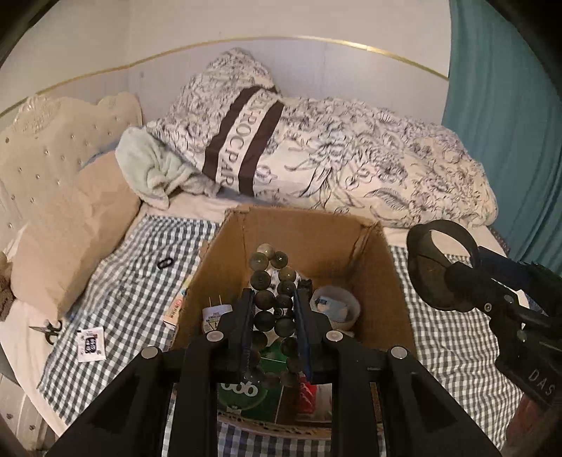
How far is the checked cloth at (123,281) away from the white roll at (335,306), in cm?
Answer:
I'd say 40.6cm.
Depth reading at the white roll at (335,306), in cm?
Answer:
About 32.4cm from the camera.
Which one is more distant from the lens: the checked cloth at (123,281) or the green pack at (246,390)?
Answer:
It would be the checked cloth.
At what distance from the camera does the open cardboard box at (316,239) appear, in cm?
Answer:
Somewhere near 33.3cm.
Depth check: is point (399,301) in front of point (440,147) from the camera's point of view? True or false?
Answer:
True.
